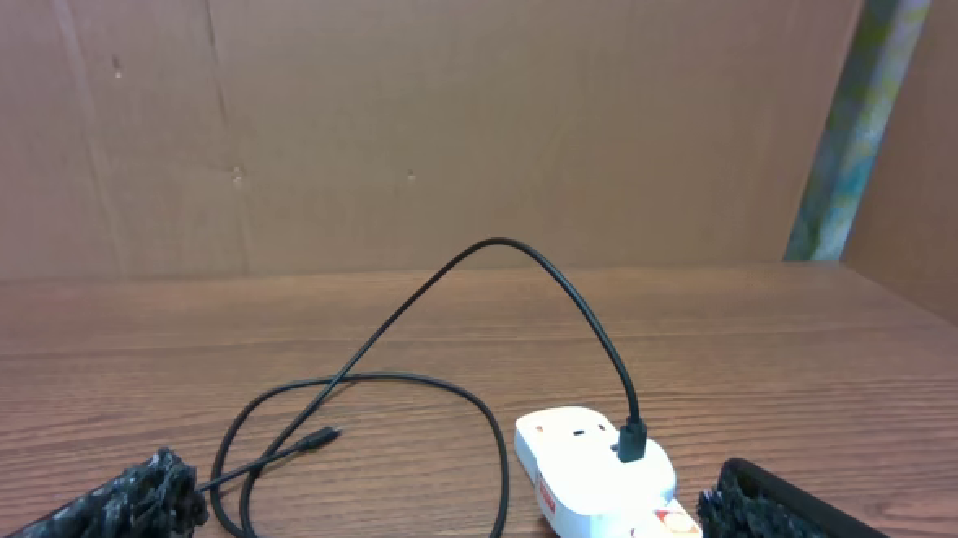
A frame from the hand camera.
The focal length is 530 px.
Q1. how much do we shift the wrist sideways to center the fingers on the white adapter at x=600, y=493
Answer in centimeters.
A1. right by 6.9

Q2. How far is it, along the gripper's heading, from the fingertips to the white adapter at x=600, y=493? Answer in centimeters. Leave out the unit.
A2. 12.5

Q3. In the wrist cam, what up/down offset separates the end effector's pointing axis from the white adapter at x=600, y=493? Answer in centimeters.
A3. down by 12.9

